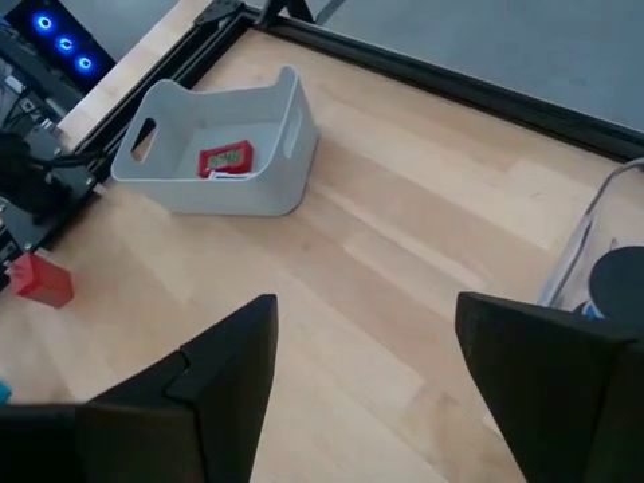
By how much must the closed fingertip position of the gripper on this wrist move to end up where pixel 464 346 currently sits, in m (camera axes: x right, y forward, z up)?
(0.021, -0.008, -0.007)

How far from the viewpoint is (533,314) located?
0.082 m

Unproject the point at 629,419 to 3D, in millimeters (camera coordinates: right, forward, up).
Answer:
(38, 53, -22)

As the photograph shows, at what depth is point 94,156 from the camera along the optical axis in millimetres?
587

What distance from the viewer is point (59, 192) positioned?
56.5cm

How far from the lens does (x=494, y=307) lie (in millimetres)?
87

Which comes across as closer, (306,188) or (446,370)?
(446,370)

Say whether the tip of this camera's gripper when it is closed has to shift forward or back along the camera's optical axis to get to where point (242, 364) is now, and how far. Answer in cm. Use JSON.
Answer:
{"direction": "back", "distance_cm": 3.1}

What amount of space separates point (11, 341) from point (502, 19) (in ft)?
5.756

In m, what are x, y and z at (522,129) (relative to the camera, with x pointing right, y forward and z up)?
(0.189, 0.405, 0.105)

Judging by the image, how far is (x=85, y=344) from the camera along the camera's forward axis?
0.477 metres

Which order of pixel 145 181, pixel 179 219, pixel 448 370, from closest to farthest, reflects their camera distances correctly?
pixel 448 370 < pixel 145 181 < pixel 179 219

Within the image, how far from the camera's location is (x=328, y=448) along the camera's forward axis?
1.126 feet

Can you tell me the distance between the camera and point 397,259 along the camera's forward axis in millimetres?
392

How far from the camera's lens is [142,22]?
8.270ft

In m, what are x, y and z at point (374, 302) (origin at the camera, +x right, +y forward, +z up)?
(0.046, 0.382, -0.053)

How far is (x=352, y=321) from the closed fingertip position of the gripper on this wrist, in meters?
0.278

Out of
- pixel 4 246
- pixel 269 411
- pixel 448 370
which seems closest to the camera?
pixel 448 370

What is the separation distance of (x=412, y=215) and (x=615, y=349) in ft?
1.145

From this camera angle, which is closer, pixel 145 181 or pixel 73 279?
pixel 145 181

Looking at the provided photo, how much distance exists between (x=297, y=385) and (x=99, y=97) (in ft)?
1.855

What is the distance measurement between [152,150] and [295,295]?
0.808ft

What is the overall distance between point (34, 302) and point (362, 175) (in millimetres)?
426

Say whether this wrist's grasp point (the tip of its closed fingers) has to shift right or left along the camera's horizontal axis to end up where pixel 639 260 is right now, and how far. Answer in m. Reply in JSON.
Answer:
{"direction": "right", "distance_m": 0.158}

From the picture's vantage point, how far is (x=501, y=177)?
0.391 meters

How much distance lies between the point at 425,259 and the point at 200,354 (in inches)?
12.99
